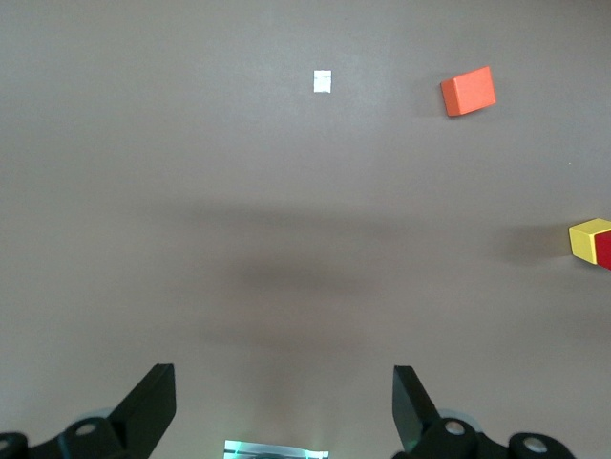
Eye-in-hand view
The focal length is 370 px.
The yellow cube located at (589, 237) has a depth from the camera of 54.4 cm.
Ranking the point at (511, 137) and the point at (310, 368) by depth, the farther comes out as the point at (310, 368).
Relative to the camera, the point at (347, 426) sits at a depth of 67.2 cm.
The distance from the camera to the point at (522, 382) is 65.0 cm.
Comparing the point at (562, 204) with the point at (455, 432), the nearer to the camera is the point at (455, 432).
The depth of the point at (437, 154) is 55.4 cm.
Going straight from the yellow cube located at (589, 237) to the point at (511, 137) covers 18.8 cm.
